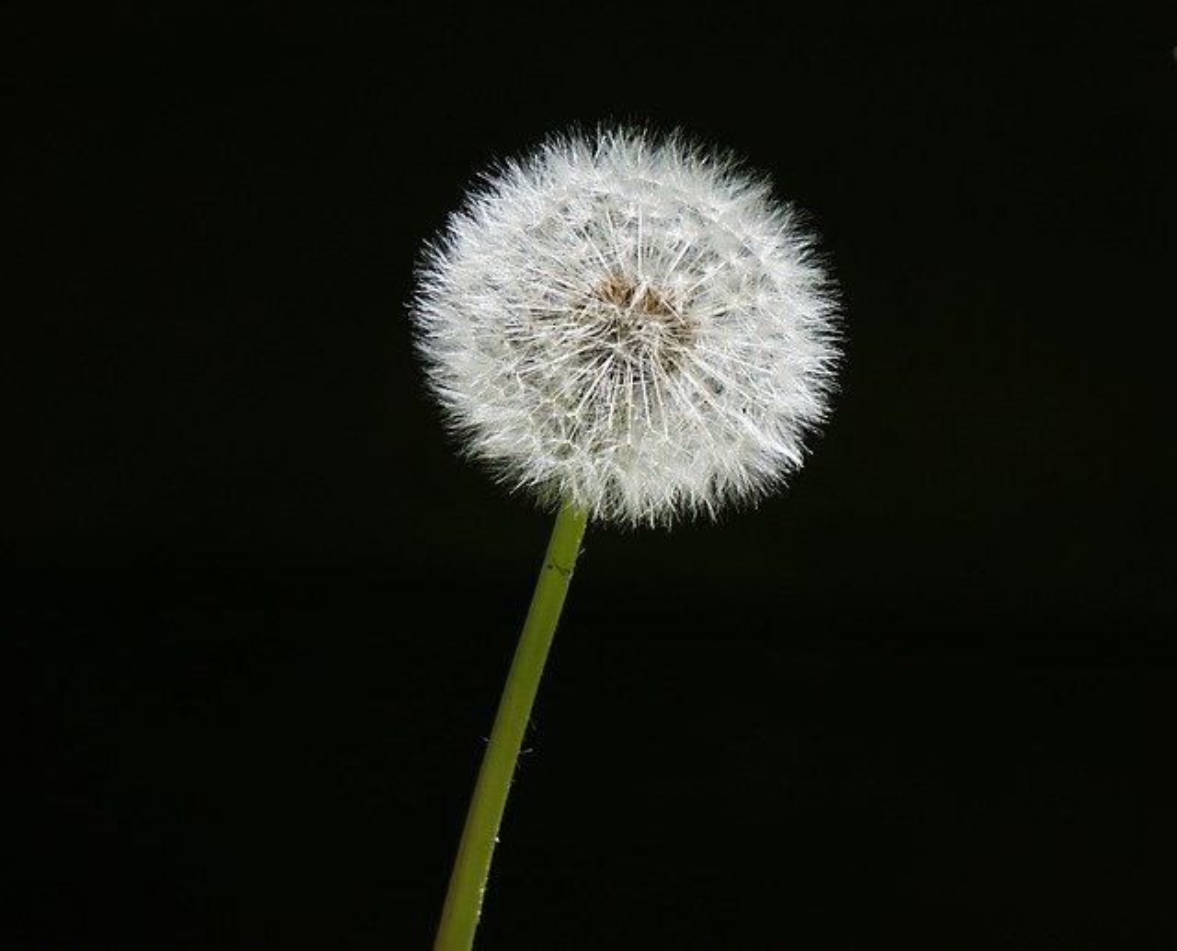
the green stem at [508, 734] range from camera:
0.22m
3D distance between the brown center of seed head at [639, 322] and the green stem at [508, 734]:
0.05m
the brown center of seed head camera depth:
0.24m
